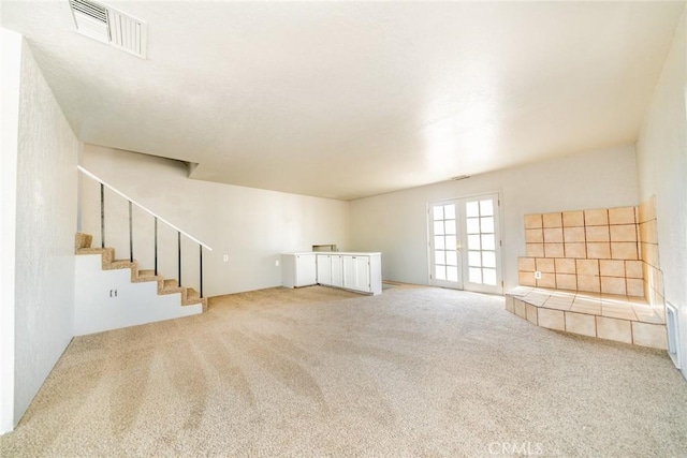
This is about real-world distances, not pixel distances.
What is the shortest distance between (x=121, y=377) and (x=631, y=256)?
5.69 m

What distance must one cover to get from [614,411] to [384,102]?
8.61ft

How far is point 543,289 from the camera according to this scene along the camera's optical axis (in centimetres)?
401

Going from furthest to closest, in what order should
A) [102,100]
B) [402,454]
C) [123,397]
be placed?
[102,100] → [123,397] → [402,454]

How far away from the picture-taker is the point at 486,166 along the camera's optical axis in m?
4.37

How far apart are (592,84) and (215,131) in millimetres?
3487

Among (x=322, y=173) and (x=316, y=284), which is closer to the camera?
(x=322, y=173)

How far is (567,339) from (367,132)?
295 centimetres

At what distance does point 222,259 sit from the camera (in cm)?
512

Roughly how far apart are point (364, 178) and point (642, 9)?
3774mm

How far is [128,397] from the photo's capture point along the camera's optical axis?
1773mm

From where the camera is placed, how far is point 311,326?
315cm

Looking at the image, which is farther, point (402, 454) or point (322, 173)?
point (322, 173)

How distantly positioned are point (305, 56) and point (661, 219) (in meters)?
3.31

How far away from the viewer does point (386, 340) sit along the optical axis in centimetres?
269

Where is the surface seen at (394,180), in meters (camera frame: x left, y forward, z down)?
(-1.02, 5.23, -0.97)

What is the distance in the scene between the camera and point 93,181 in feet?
12.4

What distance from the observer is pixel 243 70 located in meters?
1.86

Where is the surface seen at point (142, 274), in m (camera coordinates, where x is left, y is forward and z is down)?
(2.96, 3.84, 0.66)

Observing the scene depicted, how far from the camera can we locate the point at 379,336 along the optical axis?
2809 millimetres

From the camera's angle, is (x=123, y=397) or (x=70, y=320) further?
(x=70, y=320)

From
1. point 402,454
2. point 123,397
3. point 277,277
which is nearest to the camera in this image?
point 402,454

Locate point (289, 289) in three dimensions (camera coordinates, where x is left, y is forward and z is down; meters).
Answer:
(1.17, 5.61, 1.29)
